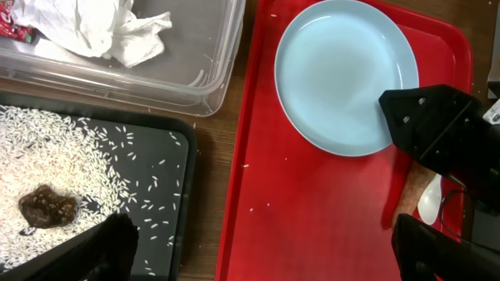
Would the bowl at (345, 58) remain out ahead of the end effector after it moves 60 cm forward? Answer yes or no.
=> No.
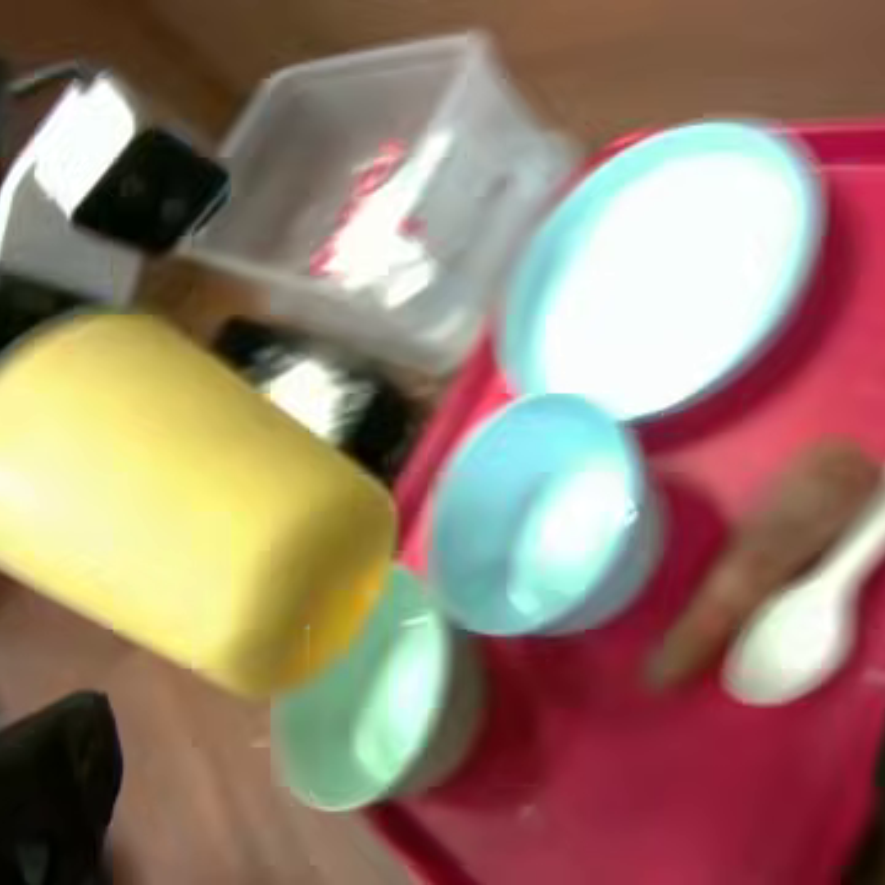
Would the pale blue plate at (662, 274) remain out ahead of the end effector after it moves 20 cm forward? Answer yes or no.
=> Yes.
